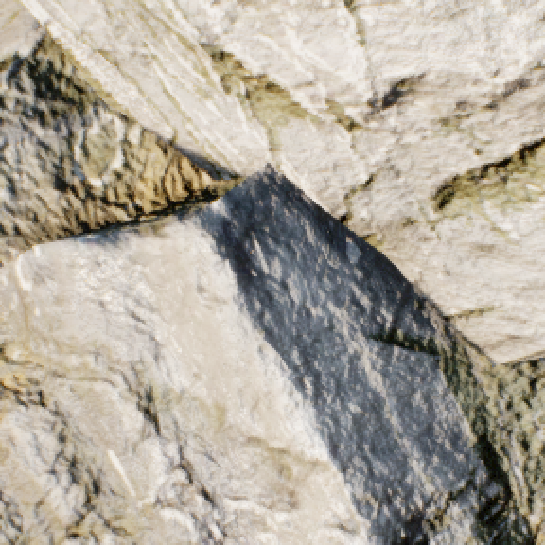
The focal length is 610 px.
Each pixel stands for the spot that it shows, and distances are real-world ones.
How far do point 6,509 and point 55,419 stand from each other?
1083 millimetres

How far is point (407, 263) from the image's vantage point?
584 cm

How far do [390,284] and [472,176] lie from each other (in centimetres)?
135

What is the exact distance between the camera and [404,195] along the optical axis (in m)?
5.36

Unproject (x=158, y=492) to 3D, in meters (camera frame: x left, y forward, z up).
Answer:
(1.14, 5.95, -2.25)

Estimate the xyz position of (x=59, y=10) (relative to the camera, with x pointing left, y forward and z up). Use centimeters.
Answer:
(180, 586, 220)

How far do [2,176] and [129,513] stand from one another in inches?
142

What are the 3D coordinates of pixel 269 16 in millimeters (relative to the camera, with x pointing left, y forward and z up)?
(-11, 4516, 1716)

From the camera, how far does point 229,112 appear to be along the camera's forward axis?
5.55m

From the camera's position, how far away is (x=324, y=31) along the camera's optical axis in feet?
14.6

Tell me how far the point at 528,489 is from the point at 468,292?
2306 millimetres

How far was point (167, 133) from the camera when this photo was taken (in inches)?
249

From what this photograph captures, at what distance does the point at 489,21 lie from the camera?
392 cm

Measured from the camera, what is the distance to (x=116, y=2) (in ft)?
17.8

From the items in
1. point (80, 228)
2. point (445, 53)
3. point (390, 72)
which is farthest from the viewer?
point (80, 228)

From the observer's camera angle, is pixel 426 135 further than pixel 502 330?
No

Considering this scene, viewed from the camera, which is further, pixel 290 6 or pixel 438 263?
pixel 438 263

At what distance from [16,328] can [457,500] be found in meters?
4.77

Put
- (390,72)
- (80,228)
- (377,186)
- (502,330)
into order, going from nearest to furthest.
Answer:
1. (390,72)
2. (377,186)
3. (502,330)
4. (80,228)

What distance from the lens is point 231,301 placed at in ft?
17.7

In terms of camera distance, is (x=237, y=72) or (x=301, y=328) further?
(x=301, y=328)

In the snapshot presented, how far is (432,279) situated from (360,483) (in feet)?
6.81

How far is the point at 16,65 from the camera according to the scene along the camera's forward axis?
6485 mm
